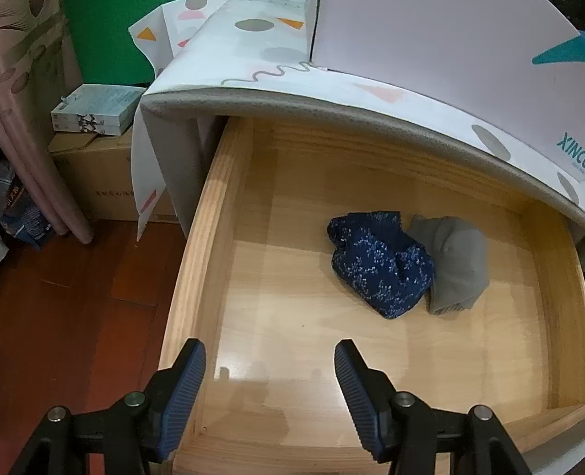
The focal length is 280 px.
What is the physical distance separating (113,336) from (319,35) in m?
0.578

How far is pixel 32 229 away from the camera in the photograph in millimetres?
469

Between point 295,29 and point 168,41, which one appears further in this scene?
point 168,41

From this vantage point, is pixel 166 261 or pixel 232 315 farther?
pixel 166 261

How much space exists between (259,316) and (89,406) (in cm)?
48.5

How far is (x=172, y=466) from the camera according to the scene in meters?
0.088

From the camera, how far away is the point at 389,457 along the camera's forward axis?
57mm

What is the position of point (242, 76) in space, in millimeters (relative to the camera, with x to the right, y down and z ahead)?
(-24, -85, 127)

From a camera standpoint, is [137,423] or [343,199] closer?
[137,423]

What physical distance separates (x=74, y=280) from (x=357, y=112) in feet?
2.143

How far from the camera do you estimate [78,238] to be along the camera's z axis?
1.580 ft

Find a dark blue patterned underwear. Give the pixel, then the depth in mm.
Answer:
(379, 267), 203 mm

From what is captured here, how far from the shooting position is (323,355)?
0.196m

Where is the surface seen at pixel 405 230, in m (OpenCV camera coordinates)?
(0.112, -0.008, 0.264)

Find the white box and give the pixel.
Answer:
(433, 29)

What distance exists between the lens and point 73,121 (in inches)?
15.17

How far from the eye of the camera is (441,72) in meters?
0.132

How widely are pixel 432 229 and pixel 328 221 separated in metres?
0.094

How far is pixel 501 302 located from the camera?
9.49 inches

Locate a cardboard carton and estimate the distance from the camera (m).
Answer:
(100, 172), 0.428 m

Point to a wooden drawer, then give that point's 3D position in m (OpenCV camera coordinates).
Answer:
(200, 272), at (-0.048, 0.018, 0.142)
